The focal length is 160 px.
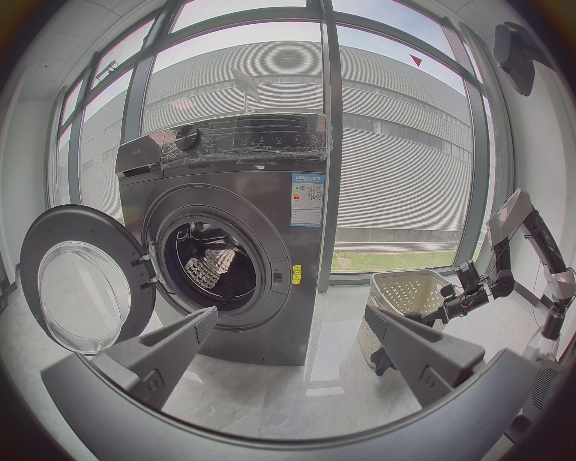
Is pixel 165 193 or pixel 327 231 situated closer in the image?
pixel 165 193

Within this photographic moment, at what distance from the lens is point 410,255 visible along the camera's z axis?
104.6 cm

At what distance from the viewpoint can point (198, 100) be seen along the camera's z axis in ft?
2.452

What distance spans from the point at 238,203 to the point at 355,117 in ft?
2.912

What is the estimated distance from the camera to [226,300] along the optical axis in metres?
0.477

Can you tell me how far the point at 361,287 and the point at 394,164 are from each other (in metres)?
0.872

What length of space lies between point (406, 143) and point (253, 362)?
1.445 meters

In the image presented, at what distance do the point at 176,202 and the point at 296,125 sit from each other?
1.065 feet

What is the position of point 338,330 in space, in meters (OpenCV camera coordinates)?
(0.263, 0.514, 0.699)

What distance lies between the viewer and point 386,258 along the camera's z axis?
1053 millimetres

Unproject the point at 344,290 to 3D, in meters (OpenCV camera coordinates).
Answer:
(0.394, 0.422, 1.014)

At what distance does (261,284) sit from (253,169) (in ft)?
0.908

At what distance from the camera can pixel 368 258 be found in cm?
105.2

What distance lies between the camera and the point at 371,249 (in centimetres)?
102.5

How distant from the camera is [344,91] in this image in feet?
2.265

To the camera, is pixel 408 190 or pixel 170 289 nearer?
pixel 170 289

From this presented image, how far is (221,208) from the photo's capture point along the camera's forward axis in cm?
33.3

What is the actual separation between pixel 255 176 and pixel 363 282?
3.619ft

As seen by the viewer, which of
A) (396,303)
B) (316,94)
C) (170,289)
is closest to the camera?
(170,289)

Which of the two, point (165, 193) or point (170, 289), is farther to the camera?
point (170, 289)

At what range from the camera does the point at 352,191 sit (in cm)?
89.0

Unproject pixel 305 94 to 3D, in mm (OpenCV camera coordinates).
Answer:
(105, -804, 739)

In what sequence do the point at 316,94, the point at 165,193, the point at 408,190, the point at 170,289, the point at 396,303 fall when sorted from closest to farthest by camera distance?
the point at 165,193, the point at 170,289, the point at 396,303, the point at 316,94, the point at 408,190
